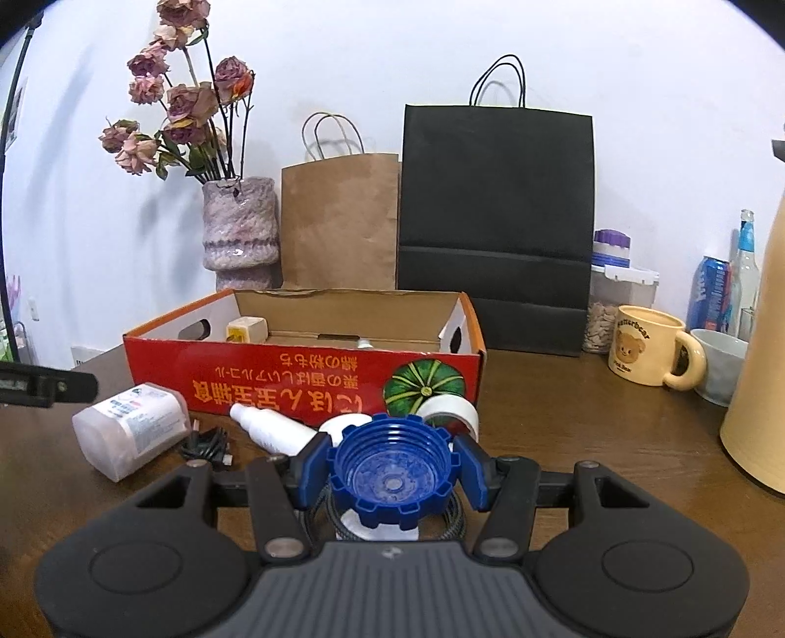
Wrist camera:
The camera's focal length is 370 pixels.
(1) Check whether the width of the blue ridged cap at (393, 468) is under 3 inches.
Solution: yes
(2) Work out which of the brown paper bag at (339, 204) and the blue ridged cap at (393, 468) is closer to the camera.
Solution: the blue ridged cap
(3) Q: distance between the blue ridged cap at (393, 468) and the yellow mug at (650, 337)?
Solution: 14.4 inches
